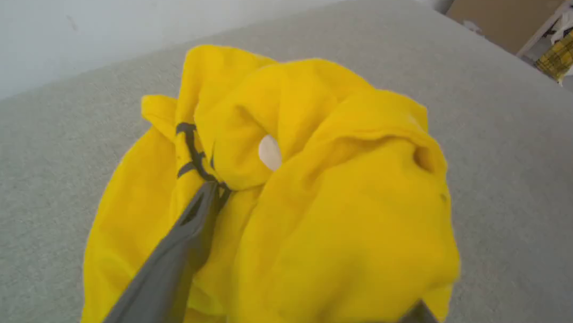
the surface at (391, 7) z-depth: 46.1 cm
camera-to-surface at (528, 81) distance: 35.2 cm
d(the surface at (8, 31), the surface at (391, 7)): 55.3 cm
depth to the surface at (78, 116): 21.1 cm
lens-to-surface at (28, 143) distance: 18.9 cm
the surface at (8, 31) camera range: 26.8 cm
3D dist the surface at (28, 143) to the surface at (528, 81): 56.1 cm
